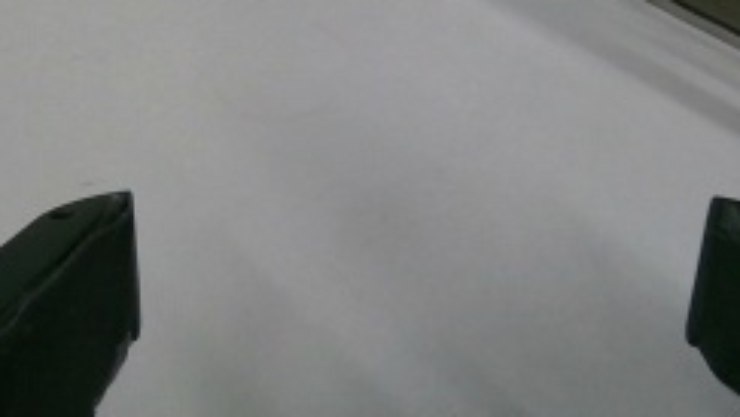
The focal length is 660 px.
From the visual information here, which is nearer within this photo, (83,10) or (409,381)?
(409,381)

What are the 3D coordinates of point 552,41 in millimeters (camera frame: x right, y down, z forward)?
(52, -48, 188)

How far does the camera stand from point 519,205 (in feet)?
0.512

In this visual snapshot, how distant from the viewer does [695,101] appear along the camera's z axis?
174 mm

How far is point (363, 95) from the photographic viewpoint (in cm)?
17.6

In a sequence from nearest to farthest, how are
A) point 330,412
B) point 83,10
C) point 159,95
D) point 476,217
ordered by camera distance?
point 330,412, point 476,217, point 159,95, point 83,10

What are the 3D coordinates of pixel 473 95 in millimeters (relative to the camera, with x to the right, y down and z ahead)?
(27, -30, 176)

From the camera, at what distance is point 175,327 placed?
0.138 meters

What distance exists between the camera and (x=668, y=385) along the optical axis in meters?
0.131

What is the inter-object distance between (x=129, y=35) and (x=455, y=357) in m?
0.132

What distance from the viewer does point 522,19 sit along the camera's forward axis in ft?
0.633

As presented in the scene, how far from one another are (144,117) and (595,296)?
0.390ft

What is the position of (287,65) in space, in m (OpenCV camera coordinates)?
(-0.023, -0.040, 0.183)

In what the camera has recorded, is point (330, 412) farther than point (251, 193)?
No

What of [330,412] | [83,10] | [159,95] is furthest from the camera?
[83,10]

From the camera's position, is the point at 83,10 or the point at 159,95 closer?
the point at 159,95

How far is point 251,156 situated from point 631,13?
119 millimetres

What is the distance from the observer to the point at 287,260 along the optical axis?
147mm

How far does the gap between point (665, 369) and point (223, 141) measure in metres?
0.112

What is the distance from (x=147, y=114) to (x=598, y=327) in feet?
0.398

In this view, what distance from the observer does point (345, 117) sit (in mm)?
172

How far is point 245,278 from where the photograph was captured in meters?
0.145

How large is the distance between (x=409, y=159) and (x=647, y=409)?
0.074 m
